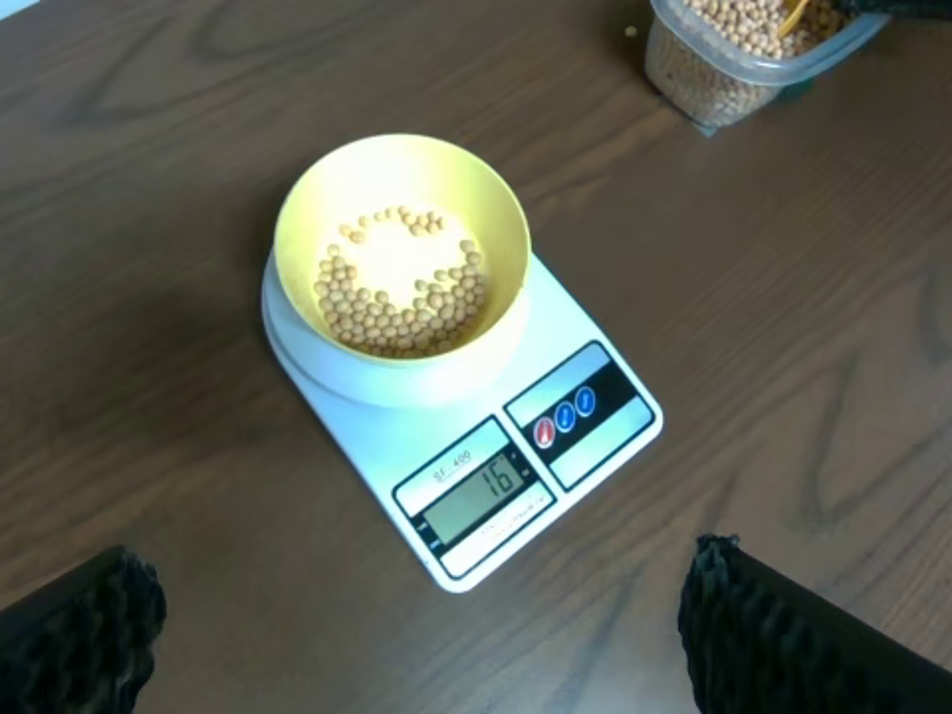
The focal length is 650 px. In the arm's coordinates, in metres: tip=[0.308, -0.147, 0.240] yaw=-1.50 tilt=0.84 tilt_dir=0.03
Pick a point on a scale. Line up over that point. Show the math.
Scale: pixel (480, 465)
Going straight down, the gripper lands at: (396, 609)
Gap right in the image ≈ 0.041 m
Gap up in the image ≈ 0.070 m
Image right, in the arm's axes = (cos(yaw), sin(yaw)) = (cos(-1.50), sin(-1.50)) = (0.071, -0.997)
Image up, in the arm's axes = (-sin(yaw), cos(yaw)) = (0.997, 0.071)
Move = gap right × image right + gap up × image up = 0.041 × (0.071, -0.997) + 0.070 × (0.997, 0.071) = (0.073, -0.036) m
Target = tip + move = (0.308, -0.147) + (0.073, -0.036) = (0.381, -0.183) m
Distance to move = √(0.073² + (-0.036)²) = 0.081 m
Lined up before moving (within 0.02 m)? 0.081 ≥ 0.02, so no
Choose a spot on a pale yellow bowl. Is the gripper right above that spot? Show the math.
Pale yellow bowl: pixel (395, 169)
Going straight down, the gripper lands at: (396, 609)
Gap right in the image ≈ -0.007 m
Gap up in the image ≈ 0.211 m
Image right, in the arm's axes = (cos(yaw), sin(yaw)) = (cos(-1.50), sin(-1.50)) = (0.071, -0.997)
Image up, in the arm's axes = (-sin(yaw), cos(yaw)) = (0.997, 0.071)
Move = gap right × image right + gap up × image up = -0.007 × (0.071, -0.997) + 0.211 × (0.997, 0.071) = (0.210, 0.022) m
Target = tip + move = (0.308, -0.147) + (0.210, 0.022) = (0.518, -0.125) m
Distance to move = √(0.210² + 0.022²) = 0.211 m
Lined up (within 0.02 m)? 0.211 ≥ 0.02, so no
